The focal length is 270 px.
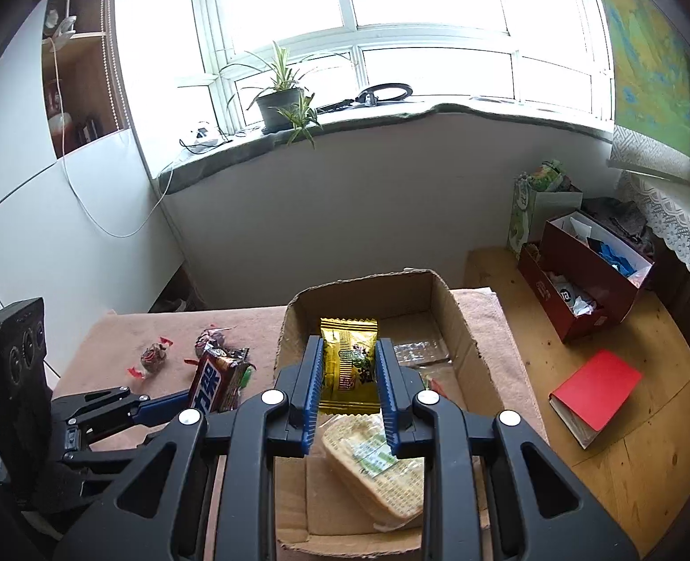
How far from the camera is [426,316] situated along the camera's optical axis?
1.052ft

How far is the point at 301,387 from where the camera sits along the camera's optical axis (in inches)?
3.33

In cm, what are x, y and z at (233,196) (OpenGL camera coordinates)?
(-32.1, 24.2, -71.9)

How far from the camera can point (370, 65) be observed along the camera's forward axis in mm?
1064

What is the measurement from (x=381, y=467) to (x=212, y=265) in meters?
0.89

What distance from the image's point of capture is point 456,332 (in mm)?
251

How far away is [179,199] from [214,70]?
906 millimetres

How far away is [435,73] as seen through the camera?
1059 mm

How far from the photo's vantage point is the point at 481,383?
194 millimetres

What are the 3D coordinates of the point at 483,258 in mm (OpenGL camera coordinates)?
(434, 68, -778)

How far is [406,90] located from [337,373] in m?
1.25

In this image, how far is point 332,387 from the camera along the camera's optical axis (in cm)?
11.1

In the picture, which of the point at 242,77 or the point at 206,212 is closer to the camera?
the point at 206,212

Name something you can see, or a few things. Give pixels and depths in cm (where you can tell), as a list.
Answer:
- yellow snack packet [349, 363]: 11.5 cm
- open cardboard box [467, 346]: 22.5 cm
- red book [595, 395]
- red box [584, 279]

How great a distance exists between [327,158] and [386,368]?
65.8 centimetres

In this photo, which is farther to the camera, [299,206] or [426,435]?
[299,206]

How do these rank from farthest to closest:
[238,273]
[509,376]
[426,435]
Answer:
[238,273] → [509,376] → [426,435]

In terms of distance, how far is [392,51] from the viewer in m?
1.00
